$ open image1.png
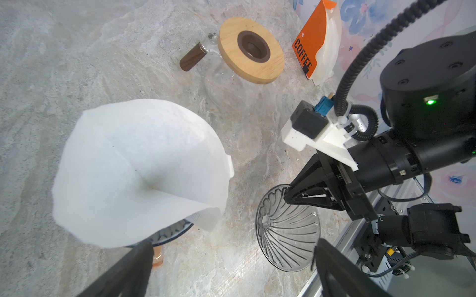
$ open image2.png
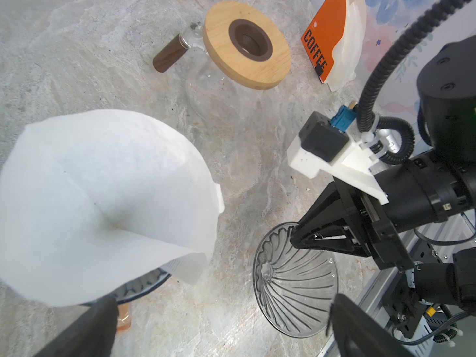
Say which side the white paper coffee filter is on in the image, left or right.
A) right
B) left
B)
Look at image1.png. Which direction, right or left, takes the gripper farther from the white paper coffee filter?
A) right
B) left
A)
